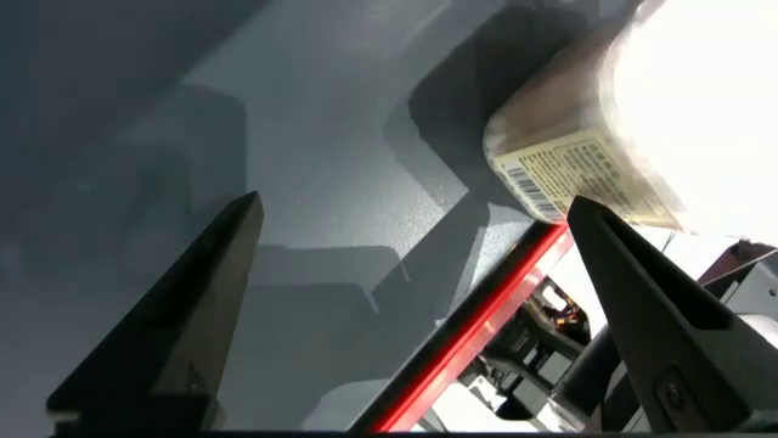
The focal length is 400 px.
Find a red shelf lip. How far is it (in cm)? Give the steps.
Position in the image: (450, 363)
Opposite edges: (464, 324), (486, 343)
Span in pixels = √((486 − 464)² + (343 − 324)²) = 29 px
Actual span ≈ 1.2 cm
Depth = focal length × actual span / span in pixels = 400 × 1.2 / 29 = 16.6 cm
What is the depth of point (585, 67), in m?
0.10
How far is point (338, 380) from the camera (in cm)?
15.6
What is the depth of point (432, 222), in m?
0.17
